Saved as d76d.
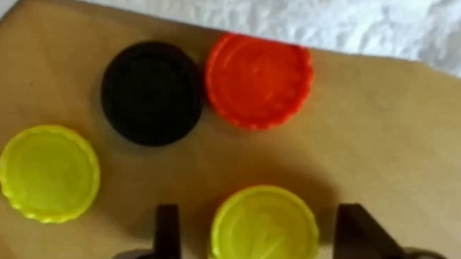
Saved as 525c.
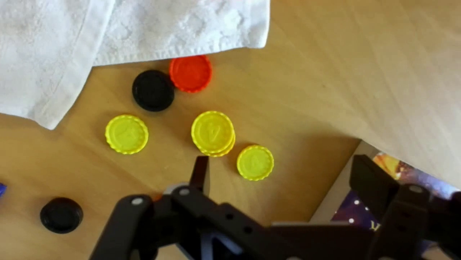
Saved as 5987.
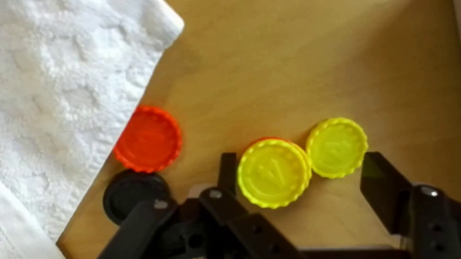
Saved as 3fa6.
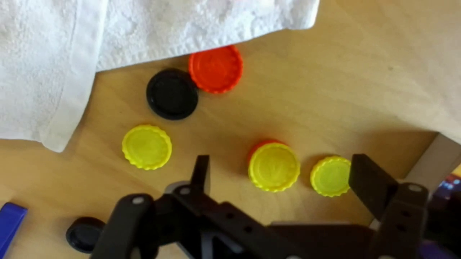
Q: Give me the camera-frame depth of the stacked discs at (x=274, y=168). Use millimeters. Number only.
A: 180
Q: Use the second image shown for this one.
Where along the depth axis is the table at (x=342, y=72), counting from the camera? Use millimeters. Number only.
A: 211
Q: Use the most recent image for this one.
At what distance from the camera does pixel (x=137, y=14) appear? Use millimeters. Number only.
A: 143
